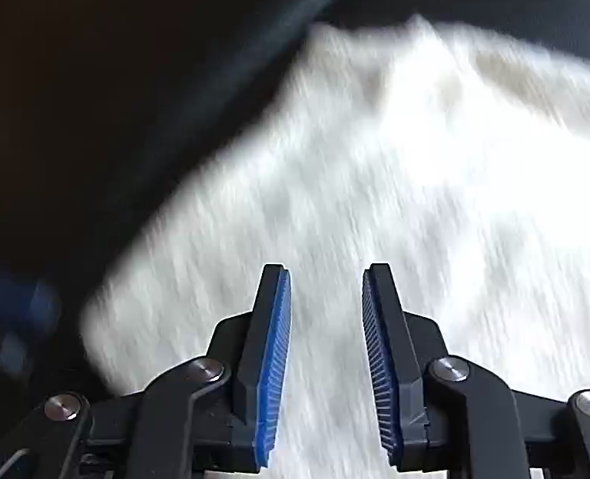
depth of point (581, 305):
14 cm
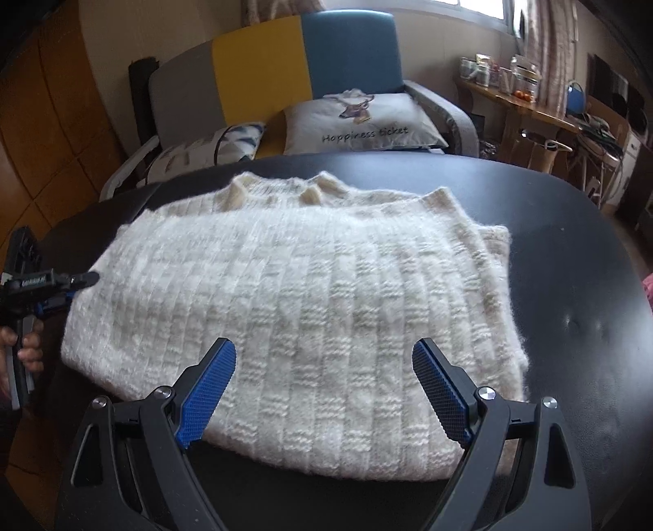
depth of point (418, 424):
12 cm
